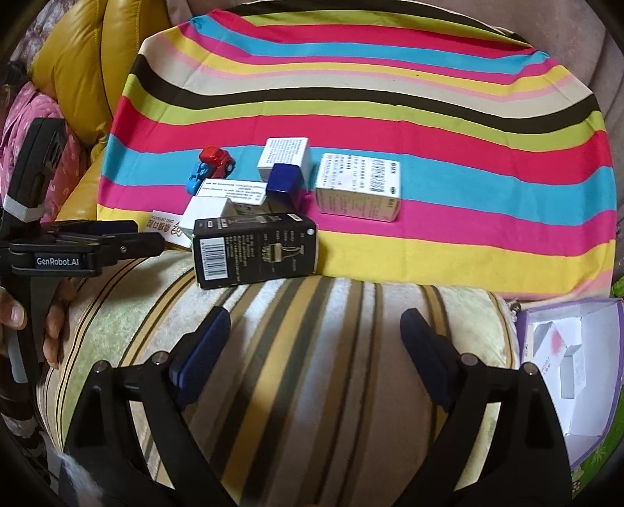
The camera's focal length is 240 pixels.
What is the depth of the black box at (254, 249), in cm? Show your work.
Real span ≈ 8.0 cm
Edges: (193, 255), (317, 243)
Span in the image = √((317 − 193)² + (255 − 243)²) = 125 px
Distance = focal length × real span ÷ span in the image = 240 × 8.0 ÷ 125 = 15.4 cm
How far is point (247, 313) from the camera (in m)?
0.13
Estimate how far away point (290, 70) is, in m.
0.36
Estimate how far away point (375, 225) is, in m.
0.20
